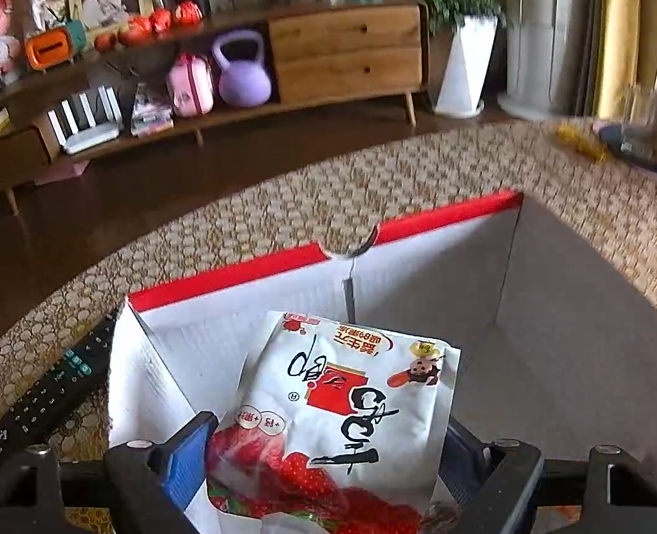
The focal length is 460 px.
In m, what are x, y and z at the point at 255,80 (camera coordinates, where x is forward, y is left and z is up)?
(1.389, 0.230, 0.600)

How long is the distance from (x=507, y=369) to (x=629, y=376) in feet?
0.308

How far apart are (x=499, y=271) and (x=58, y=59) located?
5.208 feet

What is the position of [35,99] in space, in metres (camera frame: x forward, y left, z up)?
(1.325, 1.024, 0.620)

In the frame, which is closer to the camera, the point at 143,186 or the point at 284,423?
the point at 284,423

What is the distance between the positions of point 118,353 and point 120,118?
156.3 cm

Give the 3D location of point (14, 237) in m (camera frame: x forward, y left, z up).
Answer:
(1.346, 1.088, 0.126)

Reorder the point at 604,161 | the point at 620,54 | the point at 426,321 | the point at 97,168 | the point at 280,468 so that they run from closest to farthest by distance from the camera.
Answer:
the point at 280,468
the point at 426,321
the point at 604,161
the point at 620,54
the point at 97,168

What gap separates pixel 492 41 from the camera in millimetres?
1447

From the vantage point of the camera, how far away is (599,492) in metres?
0.067

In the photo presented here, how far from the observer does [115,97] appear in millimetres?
1440

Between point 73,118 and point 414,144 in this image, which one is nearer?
point 414,144

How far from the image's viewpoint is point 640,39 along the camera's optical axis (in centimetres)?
121.6

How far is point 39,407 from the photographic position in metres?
0.253

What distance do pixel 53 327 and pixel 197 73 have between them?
1239 millimetres

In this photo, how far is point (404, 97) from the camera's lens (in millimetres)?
1559

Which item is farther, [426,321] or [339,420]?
[426,321]

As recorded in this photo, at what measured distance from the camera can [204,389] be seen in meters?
0.239

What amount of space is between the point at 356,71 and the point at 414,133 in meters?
0.282

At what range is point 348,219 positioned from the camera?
39.8cm

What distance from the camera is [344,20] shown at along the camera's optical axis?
1.307 m

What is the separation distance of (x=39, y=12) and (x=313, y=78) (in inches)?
39.42

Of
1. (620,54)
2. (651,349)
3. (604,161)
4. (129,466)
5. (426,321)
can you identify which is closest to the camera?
(129,466)
